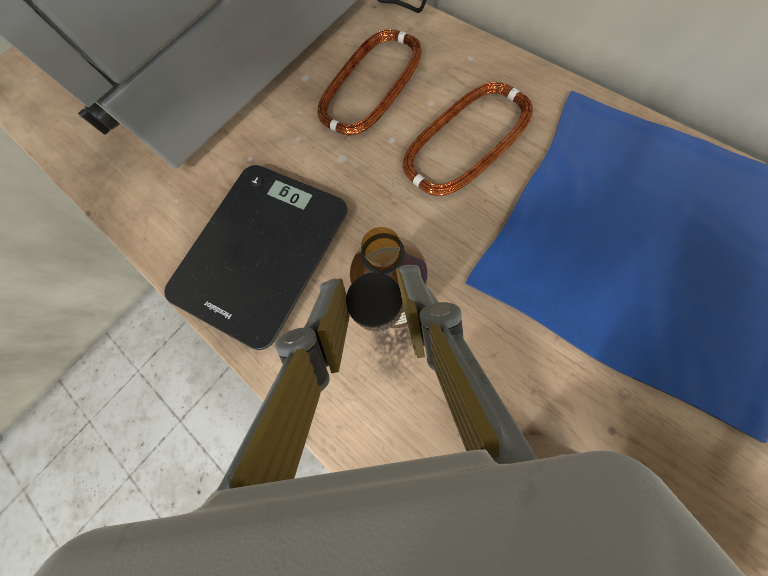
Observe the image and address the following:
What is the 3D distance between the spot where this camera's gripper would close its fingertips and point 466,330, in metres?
0.221

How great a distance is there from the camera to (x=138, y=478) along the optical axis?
119.7cm

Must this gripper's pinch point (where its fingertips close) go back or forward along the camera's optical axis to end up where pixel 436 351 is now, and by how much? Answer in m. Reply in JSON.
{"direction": "back", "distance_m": 0.062}

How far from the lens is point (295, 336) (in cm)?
12.9

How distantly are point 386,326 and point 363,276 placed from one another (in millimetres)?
33

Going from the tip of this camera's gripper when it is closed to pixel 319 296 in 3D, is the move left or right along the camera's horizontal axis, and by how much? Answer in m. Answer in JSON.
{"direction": "left", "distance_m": 0.029}

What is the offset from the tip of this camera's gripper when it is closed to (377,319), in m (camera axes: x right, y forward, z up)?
(0.002, 0.006, -0.009)

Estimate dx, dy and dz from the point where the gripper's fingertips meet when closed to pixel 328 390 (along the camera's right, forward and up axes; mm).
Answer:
(-59, 188, -111)

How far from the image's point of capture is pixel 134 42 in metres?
0.332

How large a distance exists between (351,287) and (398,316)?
0.108ft

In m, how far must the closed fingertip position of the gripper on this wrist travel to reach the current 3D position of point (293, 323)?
0.243

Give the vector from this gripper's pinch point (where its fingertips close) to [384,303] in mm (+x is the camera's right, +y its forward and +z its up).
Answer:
(6, 8, 0)

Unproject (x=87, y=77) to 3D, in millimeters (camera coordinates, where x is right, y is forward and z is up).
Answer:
(-310, 323, 220)

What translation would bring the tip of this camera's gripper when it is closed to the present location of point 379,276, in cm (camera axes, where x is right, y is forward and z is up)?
(0.3, 1.3, 1.6)

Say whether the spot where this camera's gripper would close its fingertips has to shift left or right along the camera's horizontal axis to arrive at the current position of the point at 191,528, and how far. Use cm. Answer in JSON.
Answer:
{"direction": "left", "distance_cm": 2.3}

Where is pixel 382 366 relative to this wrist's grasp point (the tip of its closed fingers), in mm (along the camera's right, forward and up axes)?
(4, 189, -83)

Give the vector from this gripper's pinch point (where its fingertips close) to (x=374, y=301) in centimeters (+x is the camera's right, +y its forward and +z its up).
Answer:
(0.1, 0.9, 0.1)

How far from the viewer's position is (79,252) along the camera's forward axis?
109.2cm

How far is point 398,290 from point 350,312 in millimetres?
31

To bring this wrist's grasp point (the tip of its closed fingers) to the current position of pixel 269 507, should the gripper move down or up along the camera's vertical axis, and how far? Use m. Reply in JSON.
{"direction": "down", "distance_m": 0.026}
